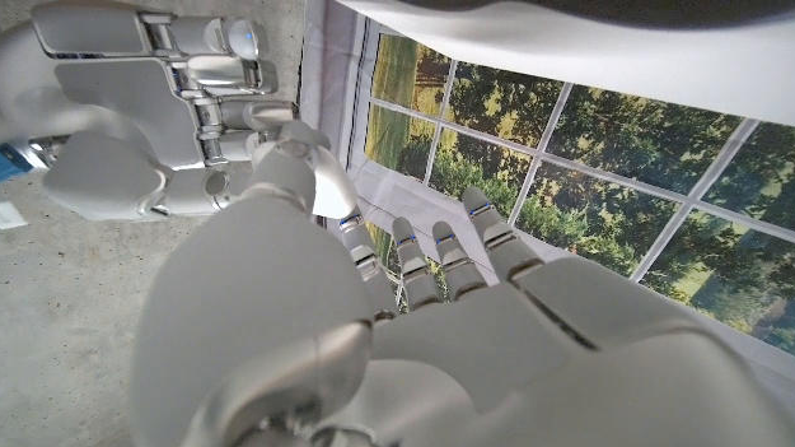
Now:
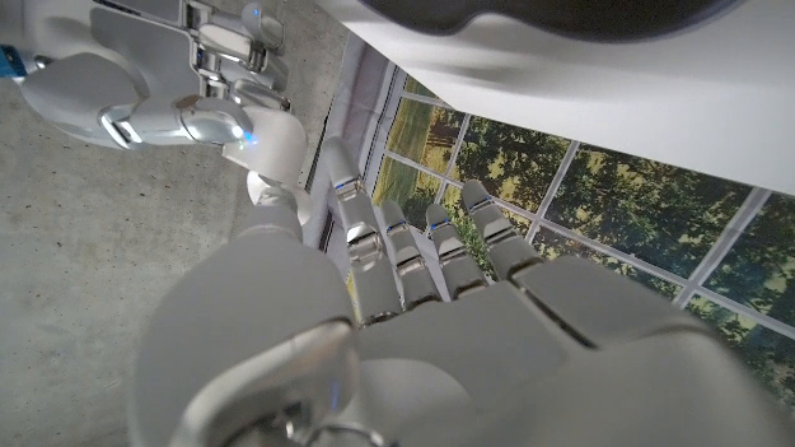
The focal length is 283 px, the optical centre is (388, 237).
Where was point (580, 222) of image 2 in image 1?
[582, 151]
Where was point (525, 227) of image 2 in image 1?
[527, 163]
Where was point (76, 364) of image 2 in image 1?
[115, 357]
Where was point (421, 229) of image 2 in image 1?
[419, 177]
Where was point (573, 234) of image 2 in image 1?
[575, 165]
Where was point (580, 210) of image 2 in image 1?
[582, 139]
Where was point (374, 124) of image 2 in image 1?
[355, 68]
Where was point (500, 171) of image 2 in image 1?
[497, 107]
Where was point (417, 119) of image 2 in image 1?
[402, 57]
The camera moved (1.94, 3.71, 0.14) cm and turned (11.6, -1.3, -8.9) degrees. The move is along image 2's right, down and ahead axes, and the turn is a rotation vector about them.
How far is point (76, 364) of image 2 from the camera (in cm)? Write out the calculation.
Match in image 1: (115, 357)
Lens distortion: small, but non-square pixels can throw off triangulation
Depth ≈ 78.2 cm
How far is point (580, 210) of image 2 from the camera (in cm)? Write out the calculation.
Match in image 1: (582, 139)
Lens distortion: small, but non-square pixels can throw off triangulation
Depth ≈ 43.7 cm
